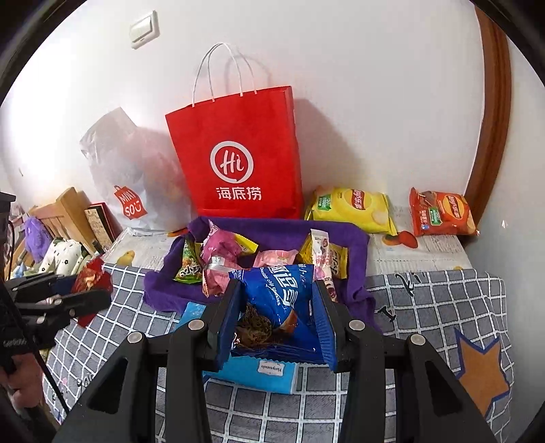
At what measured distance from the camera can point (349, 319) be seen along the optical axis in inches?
3.13

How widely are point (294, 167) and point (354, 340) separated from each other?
311 mm

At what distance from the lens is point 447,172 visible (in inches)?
14.68

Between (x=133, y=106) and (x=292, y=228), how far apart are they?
514 millimetres

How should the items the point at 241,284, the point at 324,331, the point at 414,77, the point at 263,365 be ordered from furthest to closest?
the point at 414,77, the point at 263,365, the point at 241,284, the point at 324,331

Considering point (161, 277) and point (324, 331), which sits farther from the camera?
point (161, 277)

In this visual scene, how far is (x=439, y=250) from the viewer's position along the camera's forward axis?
34.0cm

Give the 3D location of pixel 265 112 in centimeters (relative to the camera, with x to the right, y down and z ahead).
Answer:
(-1.7, -17.9, 27.9)

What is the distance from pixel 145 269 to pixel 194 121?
305 mm

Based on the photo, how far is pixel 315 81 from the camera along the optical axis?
1.057 feet

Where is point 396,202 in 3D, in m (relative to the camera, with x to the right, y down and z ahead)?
(0.298, -0.072, 0.458)

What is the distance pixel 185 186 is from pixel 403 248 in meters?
0.49

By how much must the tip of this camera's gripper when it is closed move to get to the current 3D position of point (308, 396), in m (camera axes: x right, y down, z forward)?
(0.037, 0.162, 0.065)

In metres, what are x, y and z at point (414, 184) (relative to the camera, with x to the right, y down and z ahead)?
(0.330, -0.115, 0.418)

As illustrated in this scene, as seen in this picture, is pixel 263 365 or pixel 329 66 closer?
pixel 263 365

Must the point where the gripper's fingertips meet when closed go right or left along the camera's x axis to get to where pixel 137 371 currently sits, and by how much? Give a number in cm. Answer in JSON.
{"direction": "left", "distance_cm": 4.7}

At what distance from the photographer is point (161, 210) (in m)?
0.42

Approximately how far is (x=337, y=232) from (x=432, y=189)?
0.982ft

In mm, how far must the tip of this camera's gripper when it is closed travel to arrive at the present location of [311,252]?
198

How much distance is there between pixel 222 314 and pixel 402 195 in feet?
1.66

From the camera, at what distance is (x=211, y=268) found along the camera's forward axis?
28.5 centimetres

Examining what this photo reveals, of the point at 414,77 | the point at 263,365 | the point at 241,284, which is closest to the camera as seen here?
the point at 241,284

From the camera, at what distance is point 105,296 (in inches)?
4.61

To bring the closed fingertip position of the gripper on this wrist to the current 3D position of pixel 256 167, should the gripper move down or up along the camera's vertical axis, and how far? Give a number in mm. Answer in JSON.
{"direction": "up", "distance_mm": 148}

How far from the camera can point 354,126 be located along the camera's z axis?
1.216ft

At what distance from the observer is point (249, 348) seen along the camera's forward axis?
9.7 centimetres

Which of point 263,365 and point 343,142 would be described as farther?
point 343,142
